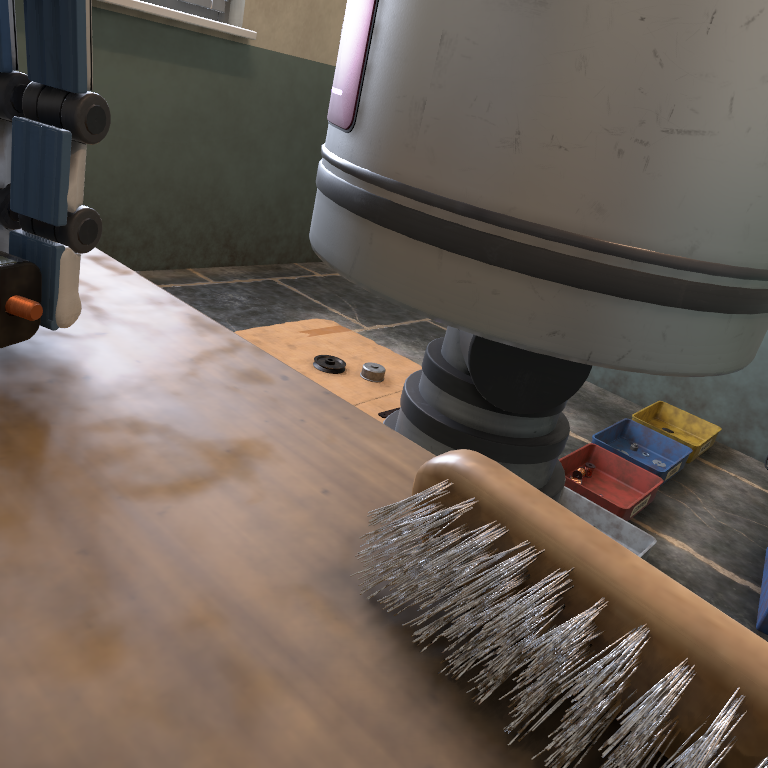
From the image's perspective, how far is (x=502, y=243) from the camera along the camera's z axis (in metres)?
0.365

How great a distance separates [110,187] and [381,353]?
1.230 metres

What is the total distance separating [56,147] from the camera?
0.200 metres

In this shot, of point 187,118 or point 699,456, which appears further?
point 187,118

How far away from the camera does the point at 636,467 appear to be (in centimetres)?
193.7

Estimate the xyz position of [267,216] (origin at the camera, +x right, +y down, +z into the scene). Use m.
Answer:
(-0.526, -0.756, 3.113)

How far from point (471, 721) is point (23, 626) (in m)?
0.083

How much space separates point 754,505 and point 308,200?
2256 millimetres

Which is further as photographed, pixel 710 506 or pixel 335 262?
pixel 710 506

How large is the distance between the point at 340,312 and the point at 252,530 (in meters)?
2.687

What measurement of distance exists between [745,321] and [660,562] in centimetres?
139.4

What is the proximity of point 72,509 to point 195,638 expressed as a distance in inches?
1.88

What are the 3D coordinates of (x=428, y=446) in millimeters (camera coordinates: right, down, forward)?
(35, 49, 539)

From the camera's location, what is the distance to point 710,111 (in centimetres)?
33.1

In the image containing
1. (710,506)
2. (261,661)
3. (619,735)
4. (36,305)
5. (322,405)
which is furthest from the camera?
(710,506)

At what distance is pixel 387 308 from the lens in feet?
9.901

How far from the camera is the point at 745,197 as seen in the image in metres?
0.356

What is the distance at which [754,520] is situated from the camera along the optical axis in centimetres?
194.6

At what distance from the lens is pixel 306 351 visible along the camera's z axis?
2.015 metres

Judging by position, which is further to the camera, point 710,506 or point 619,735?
point 710,506

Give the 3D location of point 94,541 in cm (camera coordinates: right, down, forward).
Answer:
(-6.2, 3.4, 14.9)

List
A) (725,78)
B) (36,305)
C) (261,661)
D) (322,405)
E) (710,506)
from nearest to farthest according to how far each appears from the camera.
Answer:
(261,661), (36,305), (322,405), (725,78), (710,506)

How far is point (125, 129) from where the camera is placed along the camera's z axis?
8.090ft
